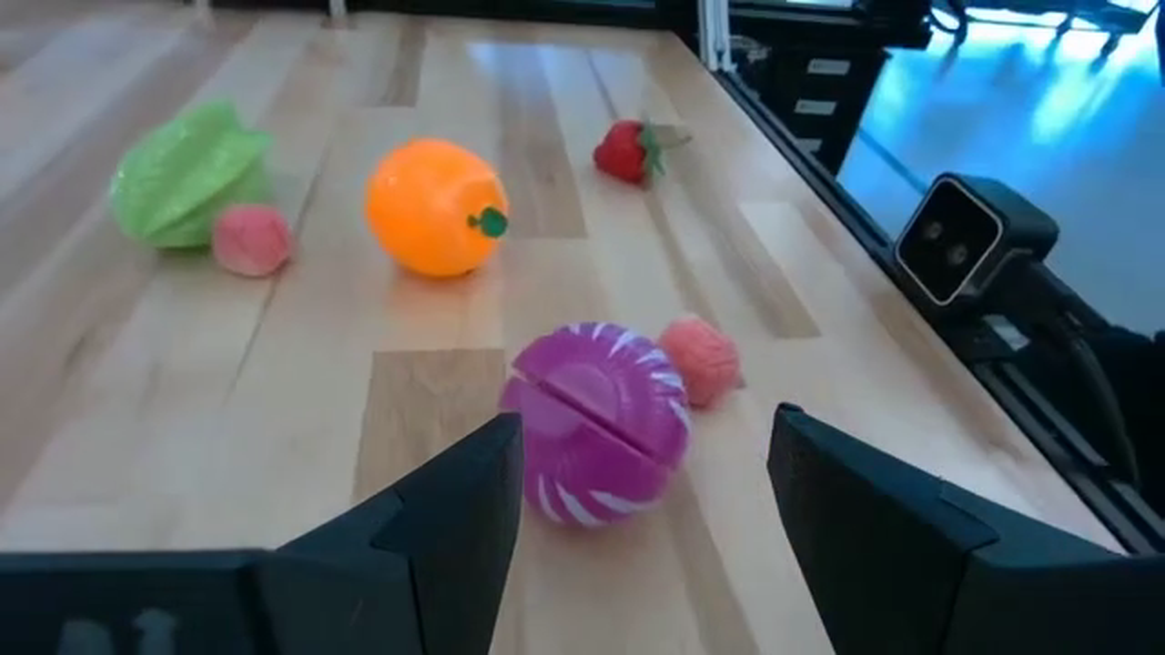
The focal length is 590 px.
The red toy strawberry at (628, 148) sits 31.5 centimeters from the camera.
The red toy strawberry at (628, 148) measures 3.6 centimeters across.
